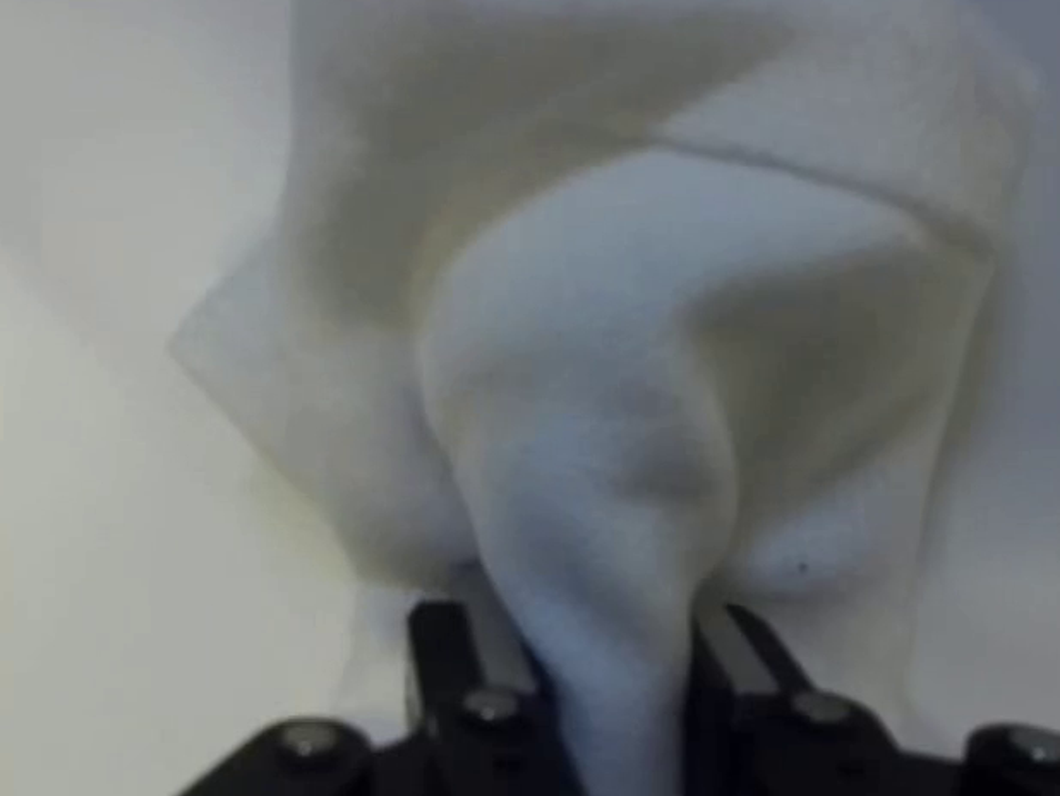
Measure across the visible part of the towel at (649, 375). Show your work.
Physical size ≈ 10.0 cm
Opposite edges: (222, 284), (940, 438)
Size in pixels = √((940 - 222)² + (438 - 284)²) = 734 px
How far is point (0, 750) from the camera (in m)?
0.232
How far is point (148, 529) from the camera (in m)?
0.204
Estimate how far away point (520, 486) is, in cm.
14.1
